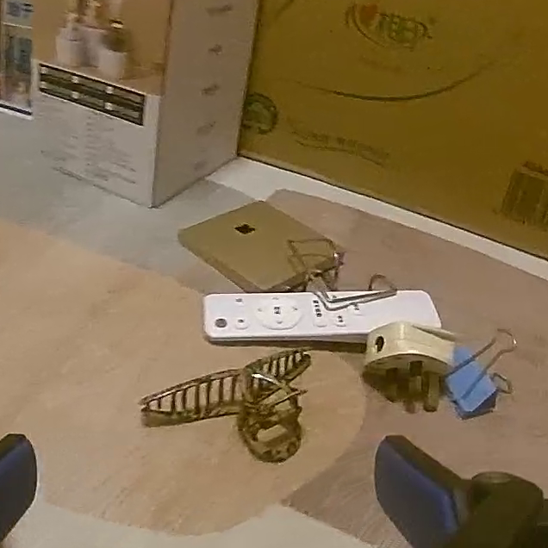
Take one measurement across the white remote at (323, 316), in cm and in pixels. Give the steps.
Real span ≈ 14.6 cm
Opposite edges: (203, 319), (438, 315)
Apparent span = √((438 − 203)² + (319 − 315)²) = 235 px
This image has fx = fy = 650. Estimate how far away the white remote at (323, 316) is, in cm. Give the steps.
Distance from the camera = focal length × real span / apparent span = 650 × 14.6 / 235 = 40.4 cm
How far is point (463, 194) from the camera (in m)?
0.520
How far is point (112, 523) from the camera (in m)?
0.273
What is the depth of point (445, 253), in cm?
50.0
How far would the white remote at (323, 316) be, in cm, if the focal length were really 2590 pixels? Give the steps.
Distance from the camera = focal length × real span / apparent span = 2590 × 14.6 / 235 = 160.9 cm
